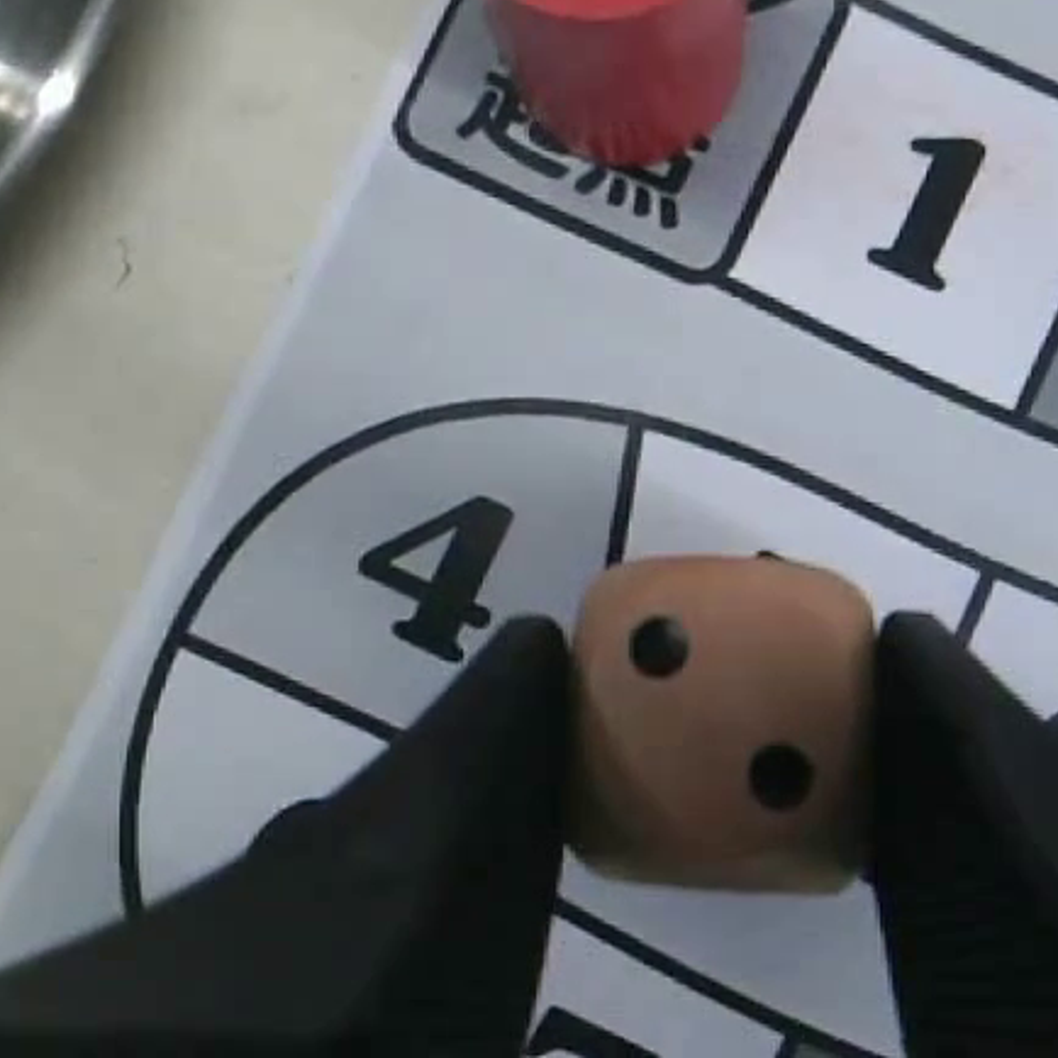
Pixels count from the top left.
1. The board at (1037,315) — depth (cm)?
17.3 centimetres.
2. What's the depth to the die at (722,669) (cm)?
10.9 centimetres.
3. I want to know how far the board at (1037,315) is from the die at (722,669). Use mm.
89 millimetres.
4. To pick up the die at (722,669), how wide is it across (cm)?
2.7 centimetres.
